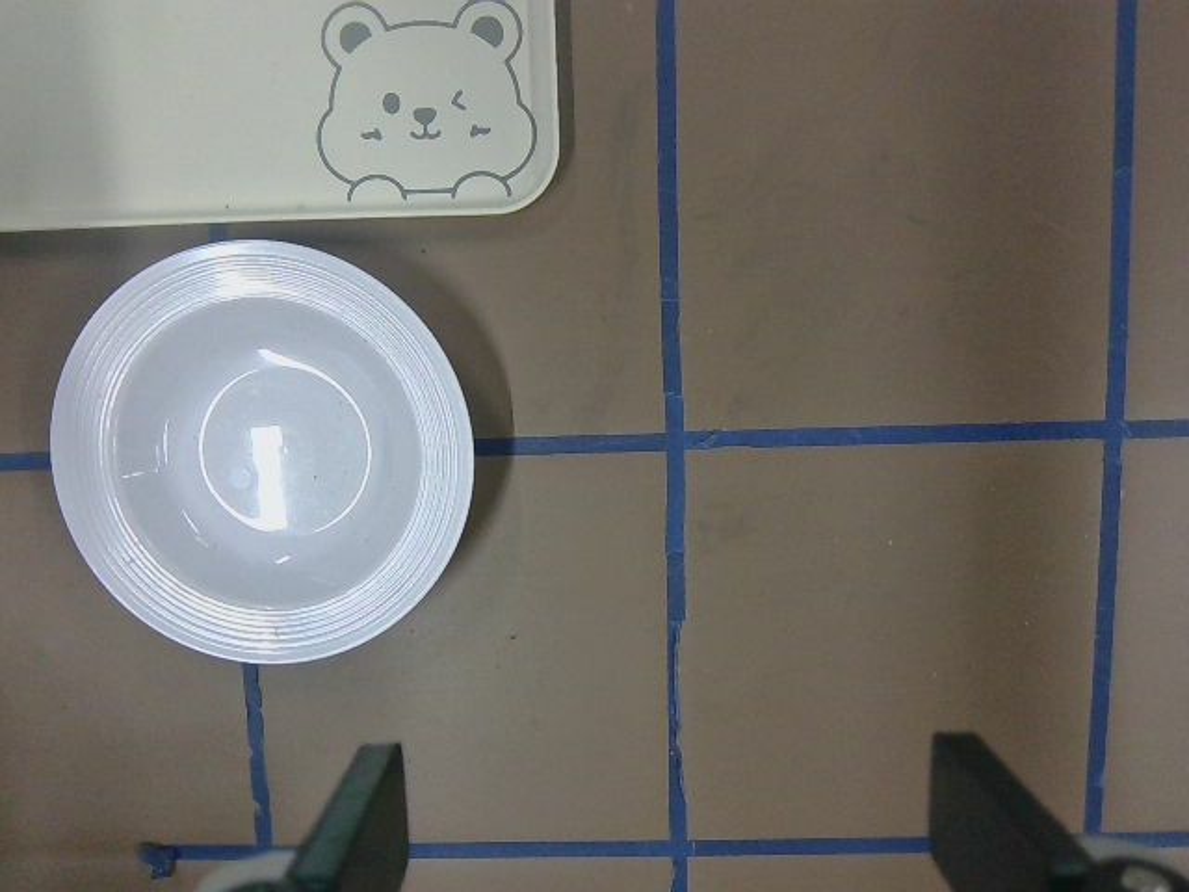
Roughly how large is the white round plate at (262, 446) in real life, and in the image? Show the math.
True span ≈ 22.1 cm
Edge pixels: (261, 242), (261, 662)
Apparent span = 662 - 242 = 420 px
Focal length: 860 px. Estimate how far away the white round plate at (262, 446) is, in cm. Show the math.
Distance from the camera = focal length · true span / apparent span = 860 · 22.1 / 420 = 45.3 cm
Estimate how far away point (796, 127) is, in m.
0.450
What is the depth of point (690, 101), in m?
0.450
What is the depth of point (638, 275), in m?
0.462
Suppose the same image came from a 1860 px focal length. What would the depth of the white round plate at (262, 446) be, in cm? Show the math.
Distance from the camera = focal length · true span / apparent span = 1860 · 22.1 / 420 = 97.9 cm
